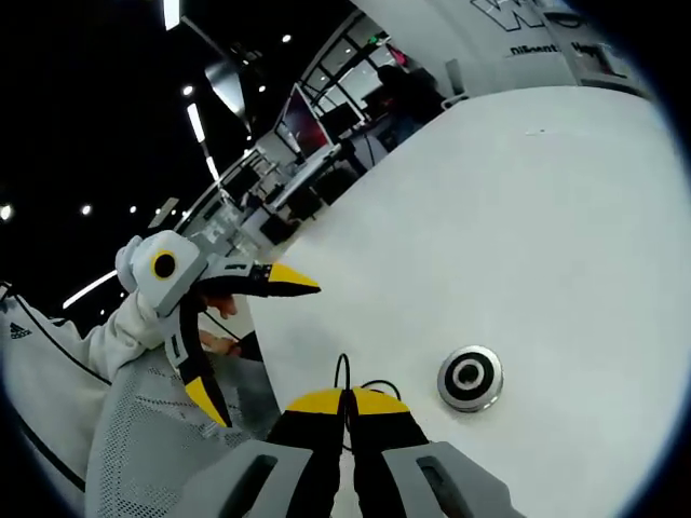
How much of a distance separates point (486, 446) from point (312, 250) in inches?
16.68

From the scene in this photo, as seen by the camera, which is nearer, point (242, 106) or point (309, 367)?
point (309, 367)

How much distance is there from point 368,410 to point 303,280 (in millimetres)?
137

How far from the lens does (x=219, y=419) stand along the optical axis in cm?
12.9

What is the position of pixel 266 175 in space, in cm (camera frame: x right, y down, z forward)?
(-146.6, -179.4, 361.6)

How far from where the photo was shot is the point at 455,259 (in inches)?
8.15

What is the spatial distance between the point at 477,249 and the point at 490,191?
0.352ft

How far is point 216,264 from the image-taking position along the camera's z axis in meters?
0.213

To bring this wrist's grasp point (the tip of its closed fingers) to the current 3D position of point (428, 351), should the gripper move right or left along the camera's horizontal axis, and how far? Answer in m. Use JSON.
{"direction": "right", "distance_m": 0.058}

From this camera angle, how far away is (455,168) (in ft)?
1.083

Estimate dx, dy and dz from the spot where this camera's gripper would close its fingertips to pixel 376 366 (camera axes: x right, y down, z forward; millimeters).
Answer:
(20, 16, 58)

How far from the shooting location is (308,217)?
12.098ft

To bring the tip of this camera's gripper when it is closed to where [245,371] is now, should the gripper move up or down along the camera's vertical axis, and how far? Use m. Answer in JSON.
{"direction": "down", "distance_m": 0.074}

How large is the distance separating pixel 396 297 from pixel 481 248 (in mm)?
98

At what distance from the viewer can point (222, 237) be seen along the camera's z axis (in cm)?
475.7

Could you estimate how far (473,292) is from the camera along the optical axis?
170mm

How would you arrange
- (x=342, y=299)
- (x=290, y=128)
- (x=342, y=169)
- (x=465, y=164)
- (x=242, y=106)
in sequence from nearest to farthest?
(x=342, y=299) → (x=465, y=164) → (x=242, y=106) → (x=290, y=128) → (x=342, y=169)

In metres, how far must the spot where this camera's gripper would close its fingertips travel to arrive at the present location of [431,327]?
0.084

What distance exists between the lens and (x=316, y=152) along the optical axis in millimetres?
695

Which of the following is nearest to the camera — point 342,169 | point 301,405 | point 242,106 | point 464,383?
point 301,405

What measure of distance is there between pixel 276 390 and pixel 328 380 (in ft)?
0.262

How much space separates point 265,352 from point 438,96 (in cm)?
237.5

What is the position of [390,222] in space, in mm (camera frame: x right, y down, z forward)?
(64, -80, 337)

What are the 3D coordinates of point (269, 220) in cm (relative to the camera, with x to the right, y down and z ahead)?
(-134.3, -93.7, 365.4)

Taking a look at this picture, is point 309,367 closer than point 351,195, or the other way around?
point 309,367

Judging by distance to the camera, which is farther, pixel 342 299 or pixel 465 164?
pixel 465 164

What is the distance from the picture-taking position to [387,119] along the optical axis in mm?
1724
